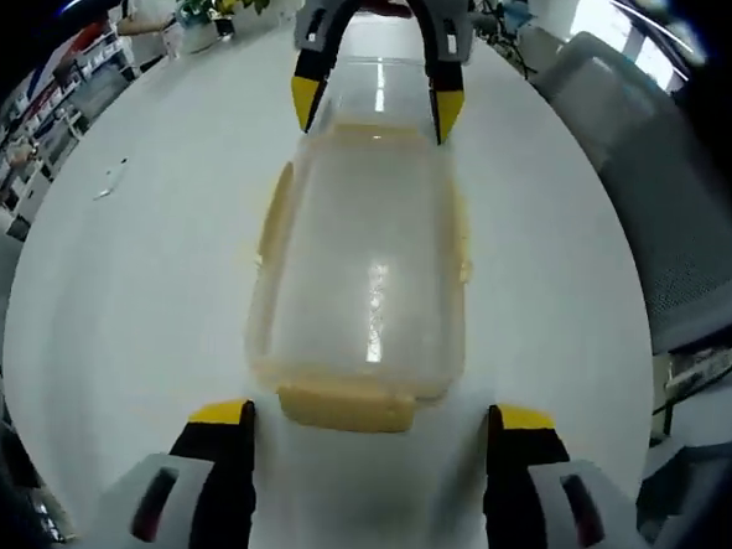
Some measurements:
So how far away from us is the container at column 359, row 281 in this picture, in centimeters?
approx. 14.3 cm
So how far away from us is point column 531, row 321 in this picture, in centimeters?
approx. 13.2 cm
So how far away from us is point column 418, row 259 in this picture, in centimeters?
approx. 14.8 cm
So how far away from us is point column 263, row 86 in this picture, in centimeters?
approx. 24.6 cm
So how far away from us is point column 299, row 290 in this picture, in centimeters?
approx. 14.1 cm
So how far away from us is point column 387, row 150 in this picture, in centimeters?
approx. 18.4 cm
